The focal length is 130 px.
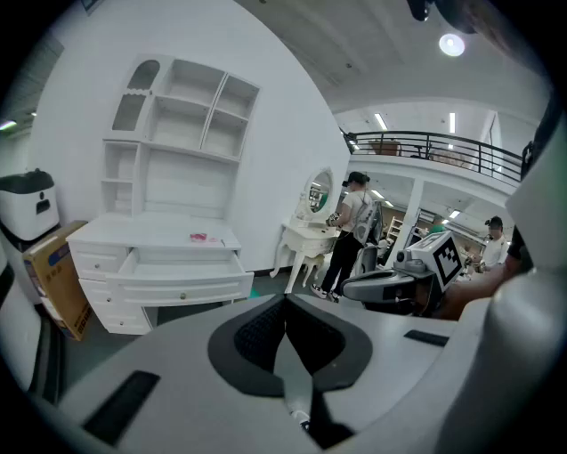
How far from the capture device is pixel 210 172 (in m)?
1.03

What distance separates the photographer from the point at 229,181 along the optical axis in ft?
3.73

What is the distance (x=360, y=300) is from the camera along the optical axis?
16.3 centimetres

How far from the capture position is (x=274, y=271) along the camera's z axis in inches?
69.80

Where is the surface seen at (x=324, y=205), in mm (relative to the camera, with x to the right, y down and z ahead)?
(633, -338, 2020)

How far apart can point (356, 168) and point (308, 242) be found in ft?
12.04

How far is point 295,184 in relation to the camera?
157.2cm

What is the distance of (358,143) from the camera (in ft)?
12.14

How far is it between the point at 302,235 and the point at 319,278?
999mm

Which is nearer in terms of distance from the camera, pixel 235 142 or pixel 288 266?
pixel 235 142

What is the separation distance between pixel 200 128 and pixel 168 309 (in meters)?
1.54

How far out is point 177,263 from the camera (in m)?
0.61

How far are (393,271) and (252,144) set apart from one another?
1.36m

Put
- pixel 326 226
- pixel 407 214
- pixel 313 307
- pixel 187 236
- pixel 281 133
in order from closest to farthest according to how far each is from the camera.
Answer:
pixel 313 307
pixel 187 236
pixel 281 133
pixel 326 226
pixel 407 214

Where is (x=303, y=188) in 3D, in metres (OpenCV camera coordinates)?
(0.246, -0.489, 1.650)

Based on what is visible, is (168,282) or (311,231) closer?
(168,282)

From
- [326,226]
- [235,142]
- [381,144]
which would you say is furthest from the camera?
[381,144]

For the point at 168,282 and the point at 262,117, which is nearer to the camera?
the point at 168,282

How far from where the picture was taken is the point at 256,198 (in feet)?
4.43

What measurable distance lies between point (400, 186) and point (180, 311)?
5.71m

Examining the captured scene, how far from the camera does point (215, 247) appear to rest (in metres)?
0.67

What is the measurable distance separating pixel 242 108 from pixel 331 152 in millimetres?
1313

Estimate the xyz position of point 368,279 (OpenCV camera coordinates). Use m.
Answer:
(0.129, 0.079, 0.176)
